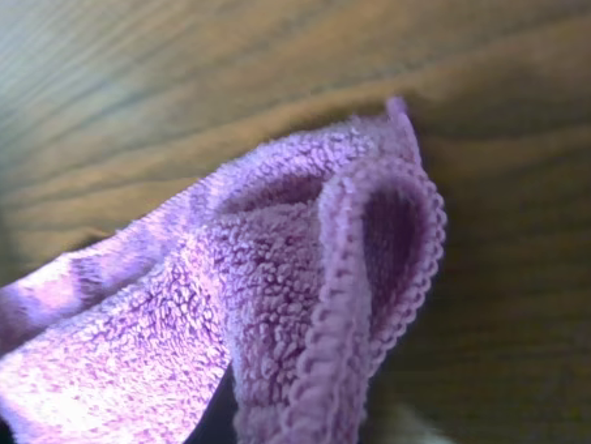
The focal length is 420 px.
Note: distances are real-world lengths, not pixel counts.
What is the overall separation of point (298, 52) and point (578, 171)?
0.071 m

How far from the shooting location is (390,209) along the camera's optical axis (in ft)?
0.305

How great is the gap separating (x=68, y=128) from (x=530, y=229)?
176 mm

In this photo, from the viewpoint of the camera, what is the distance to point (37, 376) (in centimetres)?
16.0

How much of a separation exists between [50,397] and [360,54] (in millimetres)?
168

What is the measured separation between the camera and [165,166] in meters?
0.143

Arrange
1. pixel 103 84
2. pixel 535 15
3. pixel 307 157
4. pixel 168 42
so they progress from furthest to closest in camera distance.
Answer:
pixel 103 84
pixel 168 42
pixel 307 157
pixel 535 15

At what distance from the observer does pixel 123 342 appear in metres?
0.134

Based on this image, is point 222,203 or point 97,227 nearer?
point 222,203

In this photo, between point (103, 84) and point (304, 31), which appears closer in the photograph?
point (304, 31)

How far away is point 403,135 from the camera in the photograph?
0.098 m

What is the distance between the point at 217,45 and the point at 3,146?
0.509ft

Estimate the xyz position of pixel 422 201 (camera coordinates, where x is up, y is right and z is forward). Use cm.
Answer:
(0.4, 2.6, 9.1)

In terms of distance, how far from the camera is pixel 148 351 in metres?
0.130

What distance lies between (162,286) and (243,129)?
0.172 ft

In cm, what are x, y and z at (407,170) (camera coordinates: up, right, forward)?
(1.1, 2.3, 9.0)

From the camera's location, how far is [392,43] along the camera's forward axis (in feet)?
0.331

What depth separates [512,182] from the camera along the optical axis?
0.088 meters

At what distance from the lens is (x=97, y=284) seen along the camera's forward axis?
0.161 meters

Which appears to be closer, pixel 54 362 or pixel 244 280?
pixel 244 280

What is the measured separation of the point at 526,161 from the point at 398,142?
0.025m

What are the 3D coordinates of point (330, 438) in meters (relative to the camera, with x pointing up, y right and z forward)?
(-0.033, 0.005, 0.065)

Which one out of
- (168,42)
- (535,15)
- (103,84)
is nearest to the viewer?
(535,15)
